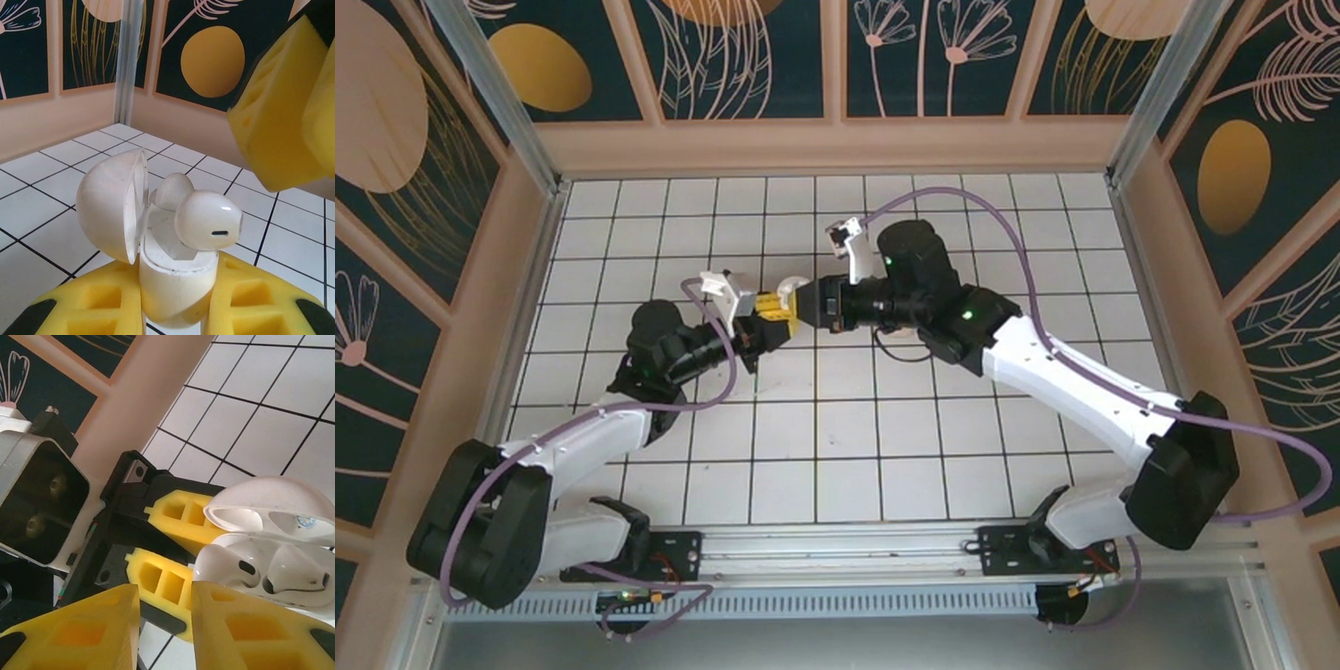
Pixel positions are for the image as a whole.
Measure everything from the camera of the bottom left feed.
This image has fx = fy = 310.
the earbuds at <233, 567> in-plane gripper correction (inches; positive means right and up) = +0.9, +0.1
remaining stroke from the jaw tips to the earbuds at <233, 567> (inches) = 0.5
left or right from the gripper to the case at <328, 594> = right
